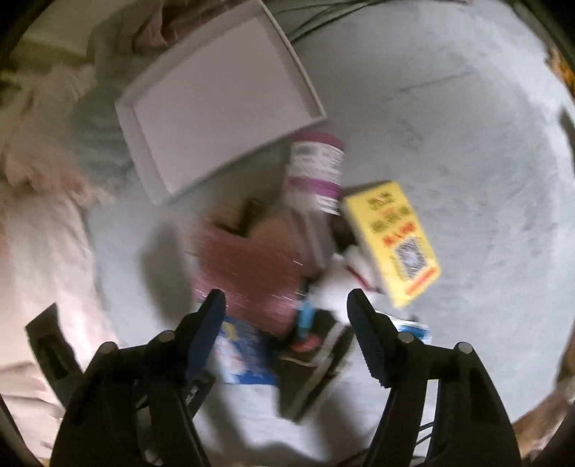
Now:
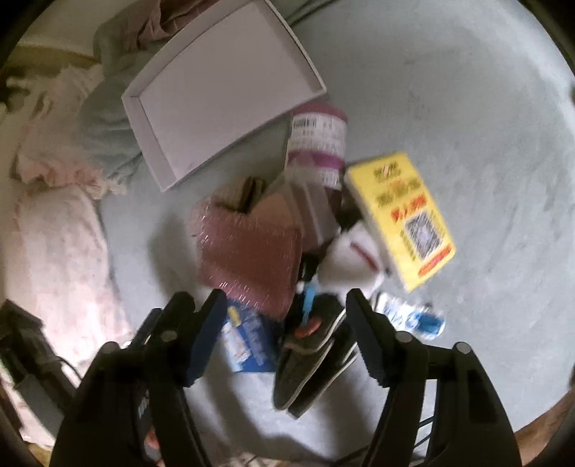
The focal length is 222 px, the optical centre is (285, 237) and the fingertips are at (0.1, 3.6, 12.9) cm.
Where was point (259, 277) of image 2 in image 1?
[258, 296]
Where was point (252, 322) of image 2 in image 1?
[249, 338]
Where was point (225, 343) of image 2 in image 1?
[220, 357]
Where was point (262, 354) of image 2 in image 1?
[259, 367]
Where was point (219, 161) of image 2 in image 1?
[214, 178]
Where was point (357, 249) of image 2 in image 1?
[351, 271]
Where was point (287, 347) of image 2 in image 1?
[285, 360]
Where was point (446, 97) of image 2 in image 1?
[438, 126]
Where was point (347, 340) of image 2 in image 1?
[341, 352]
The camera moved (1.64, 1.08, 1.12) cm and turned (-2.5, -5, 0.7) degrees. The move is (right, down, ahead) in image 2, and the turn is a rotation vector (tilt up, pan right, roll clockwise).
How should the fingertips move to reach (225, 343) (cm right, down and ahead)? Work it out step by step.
In image 1: (220, 357)
Lens distortion: too large to triangulate
Depth ≈ 26.7 cm
Right of the camera ≈ -8.1 cm
Down from the camera ≈ 14.5 cm
From the fingertips = (right, down, depth) − fingertips = (-8.1, 14.5, 26.7) − (0.1, 3.6, 12.9) = (-8.2, 10.9, 13.8) cm
Would the fingertips close on that exact spot? no
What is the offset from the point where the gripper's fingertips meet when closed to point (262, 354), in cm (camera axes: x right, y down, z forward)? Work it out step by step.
In image 1: (259, 367)
Lens distortion: large, but it mostly cancels out here
Corrected for the turn = (259, 367) rotated by (2.5, 5, -0.7) degrees = (280, 354)
Parallax in x = 280 − 262 = 18 px
Pixels from centre = 280 − 285 = -5 px
Depth = (focal length × move right − pixels from centre × move ahead) ÷ parallax = (222 × 1.64 − (-5) × 1.12) ÷ 18 = (364.08 − (-5.6)) ÷ 18 = 369.68 ÷ 18 = 20.5 cm
Right of the camera ≈ -2.3 cm
Down from the camera ≈ 12.0 cm
From the fingertips = (right, down, depth) − fingertips = (-2.3, 12.0, 20.5) − (0.1, 3.6, 12.9) = (-2.4, 8.4, 7.6) cm
Would the fingertips close on that exact spot? no
